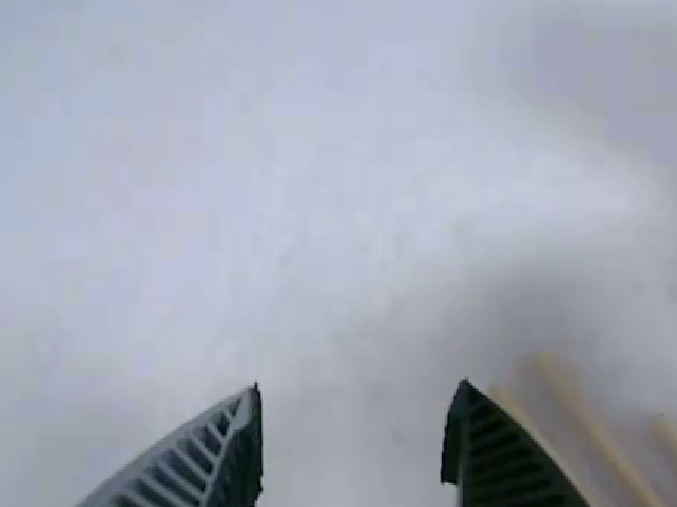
<question>Give the depth of pixel (x=521, y=136) relative to the camera.</question>
<answer>267 mm</answer>
<question>How far off is pixel (x=384, y=383) from pixel (x=521, y=136)?</question>
<answer>117 mm</answer>
<question>What is the direct line distance between pixel (x=71, y=47) and pixel (x=192, y=202)?</question>
<answer>136 mm</answer>
<question>Given 400 mm, is pixel (x=294, y=264) nearer the camera than that? Write 1 for yes and 0 for no.</question>
<answer>1</answer>
<question>Please tell me the depth of pixel (x=301, y=352) as seen from the camera.</question>
<answer>223 mm</answer>
<question>whats closer to the camera pixel (x=384, y=383) or pixel (x=192, y=202)</question>
<answer>pixel (x=384, y=383)</answer>
<question>What's the distance from my viewpoint to pixel (x=626, y=379)?</question>
<answer>205 mm</answer>
